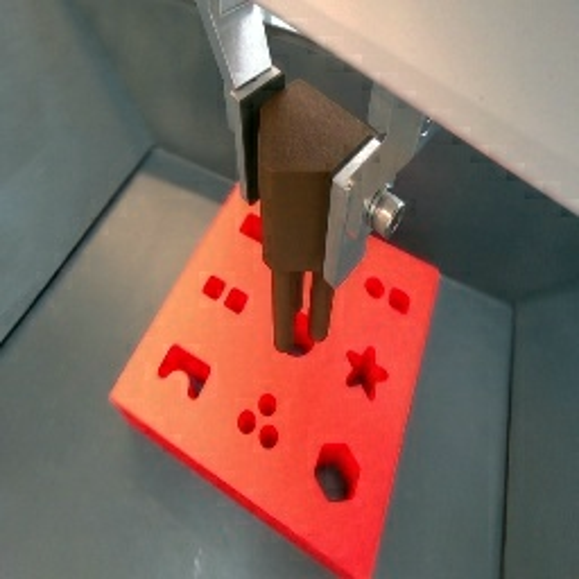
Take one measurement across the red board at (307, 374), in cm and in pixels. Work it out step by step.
Real size: about 22.9 cm
Endpoints: (170, 292), (403, 432)
Apparent size = sqrt((403 - 170)^2 + (432 - 292)^2) = 272 px
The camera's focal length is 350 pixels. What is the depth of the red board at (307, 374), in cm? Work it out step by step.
Depth = focal length * real size / apparent size = 350 * 22.9 / 272 = 29.5 cm
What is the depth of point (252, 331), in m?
0.324
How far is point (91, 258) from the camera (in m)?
0.413
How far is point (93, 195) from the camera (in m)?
0.436
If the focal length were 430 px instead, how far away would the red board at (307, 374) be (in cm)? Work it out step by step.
Depth = focal length * real size / apparent size = 430 * 22.9 / 272 = 36.2 cm
